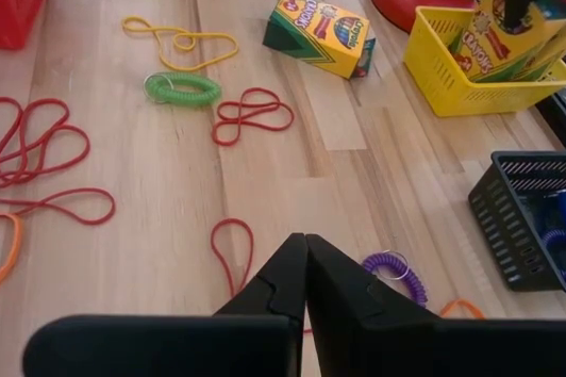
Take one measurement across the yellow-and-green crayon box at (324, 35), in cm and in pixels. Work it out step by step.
Actual size ~ 11.1 cm
Endpoints: (272, 14), (370, 54)
Size in pixels = sqrt((370 - 272)**2 + (54 - 14)**2) = 106 px
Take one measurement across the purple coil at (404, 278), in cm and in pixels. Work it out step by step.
Actual size ~ 4.8 cm
Endpoints: (369, 256), (425, 291)
Size in pixels = sqrt((425 - 369)**2 + (291 - 256)**2) = 66 px
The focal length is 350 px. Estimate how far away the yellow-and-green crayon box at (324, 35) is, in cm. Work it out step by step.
Depth = focal length * actual size / size in pixels = 350 * 11.1 / 106 = 36.7 cm
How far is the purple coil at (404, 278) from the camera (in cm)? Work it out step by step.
Depth = focal length * actual size / size in pixels = 350 * 4.8 / 66 = 25.5 cm
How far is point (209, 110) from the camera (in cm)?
29.5
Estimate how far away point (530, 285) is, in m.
0.251
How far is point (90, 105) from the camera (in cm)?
27.0
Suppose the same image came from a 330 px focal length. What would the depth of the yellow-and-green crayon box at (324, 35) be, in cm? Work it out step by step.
Depth = focal length * actual size / size in pixels = 330 * 11.1 / 106 = 34.6 cm
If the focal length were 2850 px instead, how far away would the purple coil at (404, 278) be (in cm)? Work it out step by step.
Depth = focal length * actual size / size in pixels = 2850 * 4.8 / 66 = 207.3 cm
